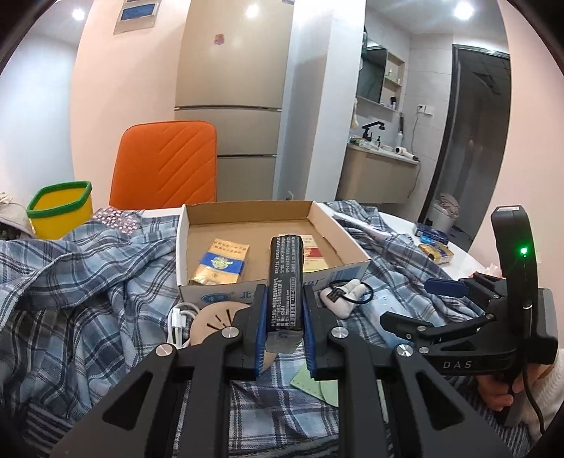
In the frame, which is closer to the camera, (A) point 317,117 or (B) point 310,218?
(B) point 310,218

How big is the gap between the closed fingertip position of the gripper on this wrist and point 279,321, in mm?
32

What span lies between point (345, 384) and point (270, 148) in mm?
1096

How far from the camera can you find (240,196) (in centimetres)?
111.6

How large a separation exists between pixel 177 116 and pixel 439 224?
249.6cm

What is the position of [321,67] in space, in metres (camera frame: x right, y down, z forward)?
(0.236, -0.974, 0.964)

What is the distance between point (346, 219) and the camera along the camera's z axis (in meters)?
0.415

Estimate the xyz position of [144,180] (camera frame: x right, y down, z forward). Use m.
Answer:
(-0.407, -0.164, 0.539)

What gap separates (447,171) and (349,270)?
2.974 metres

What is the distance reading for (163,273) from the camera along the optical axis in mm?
252

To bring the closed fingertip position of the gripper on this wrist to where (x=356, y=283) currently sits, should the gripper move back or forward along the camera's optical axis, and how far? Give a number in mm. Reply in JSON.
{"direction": "forward", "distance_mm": 113}

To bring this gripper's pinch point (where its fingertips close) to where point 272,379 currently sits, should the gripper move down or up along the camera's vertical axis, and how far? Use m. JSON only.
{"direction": "down", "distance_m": 0.092}

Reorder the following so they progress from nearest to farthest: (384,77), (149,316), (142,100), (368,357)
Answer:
(368,357)
(149,316)
(142,100)
(384,77)

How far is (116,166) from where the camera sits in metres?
0.512

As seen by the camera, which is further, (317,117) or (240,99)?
(317,117)

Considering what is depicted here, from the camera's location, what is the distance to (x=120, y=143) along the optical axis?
49.7cm

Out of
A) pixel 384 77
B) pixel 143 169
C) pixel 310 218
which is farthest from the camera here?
pixel 384 77

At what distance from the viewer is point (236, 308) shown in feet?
0.653

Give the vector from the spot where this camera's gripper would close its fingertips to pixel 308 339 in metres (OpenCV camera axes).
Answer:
(0.011, 0.006, -0.053)

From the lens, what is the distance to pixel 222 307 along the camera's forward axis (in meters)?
0.195

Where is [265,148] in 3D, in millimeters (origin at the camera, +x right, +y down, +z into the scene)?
(-77, -432, 1024)

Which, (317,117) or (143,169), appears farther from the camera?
(317,117)

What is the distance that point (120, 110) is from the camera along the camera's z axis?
966mm

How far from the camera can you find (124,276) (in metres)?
0.204

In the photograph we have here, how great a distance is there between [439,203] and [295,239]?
252.0 centimetres

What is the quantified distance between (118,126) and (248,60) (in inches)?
39.18

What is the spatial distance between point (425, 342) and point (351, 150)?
140.9 centimetres
